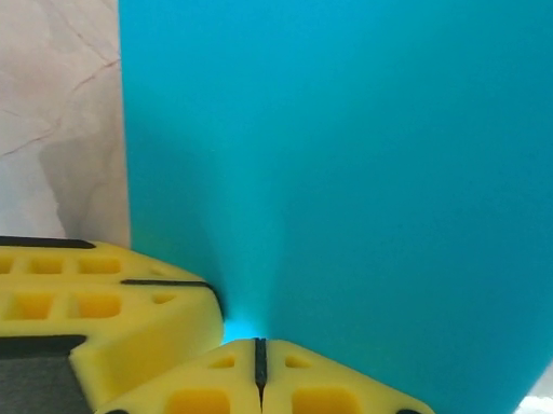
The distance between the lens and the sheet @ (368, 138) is 2.8 in.
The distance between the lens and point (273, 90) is 3.0 in.
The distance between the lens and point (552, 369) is 3.1 in.
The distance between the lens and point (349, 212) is 3.1 in.
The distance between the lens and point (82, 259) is 4.1 in.
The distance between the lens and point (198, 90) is 3.3 in.
